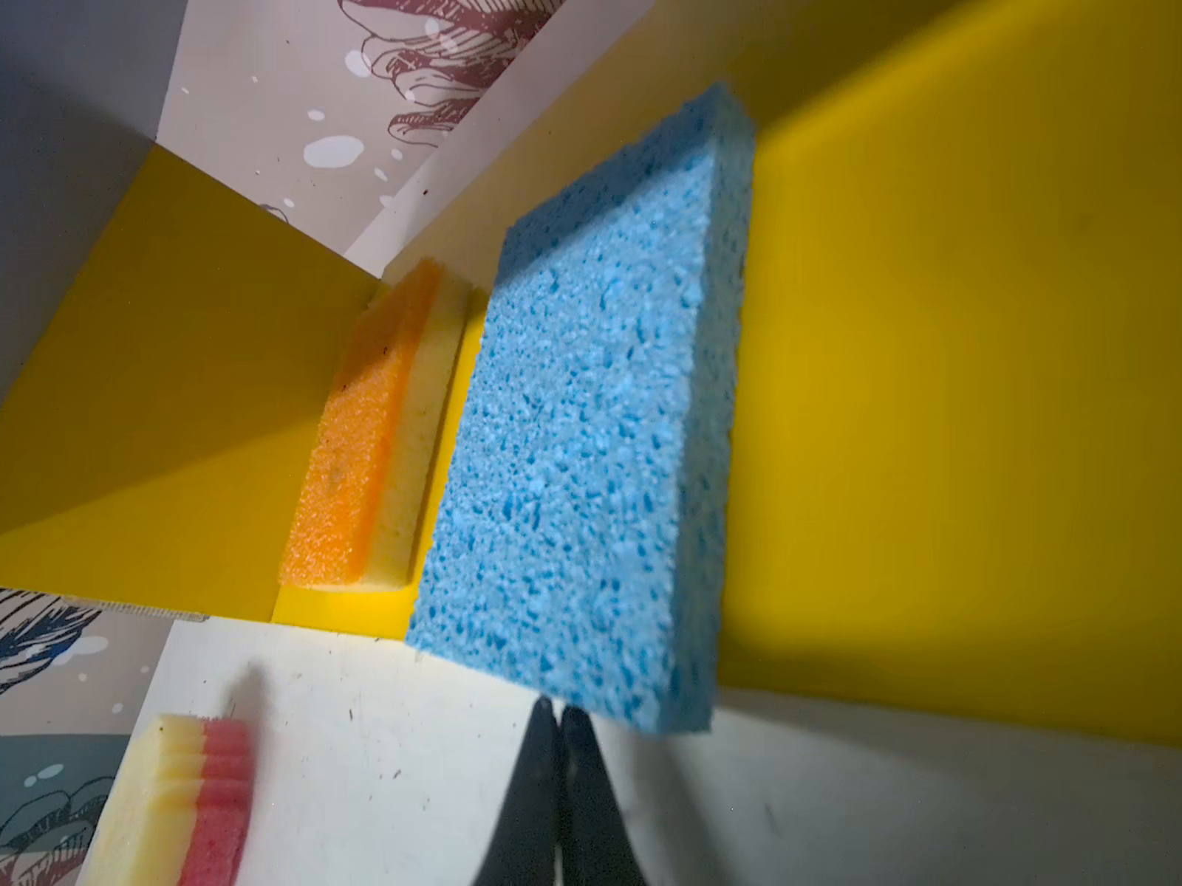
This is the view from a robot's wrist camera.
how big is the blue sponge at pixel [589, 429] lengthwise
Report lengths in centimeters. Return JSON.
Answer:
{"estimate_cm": 12.0}
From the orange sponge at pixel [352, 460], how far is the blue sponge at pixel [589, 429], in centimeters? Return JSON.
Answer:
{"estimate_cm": 11.1}
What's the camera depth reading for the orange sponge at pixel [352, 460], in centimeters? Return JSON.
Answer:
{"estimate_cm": 17.6}
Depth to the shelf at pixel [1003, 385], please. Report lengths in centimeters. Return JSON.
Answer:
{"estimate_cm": 6.7}
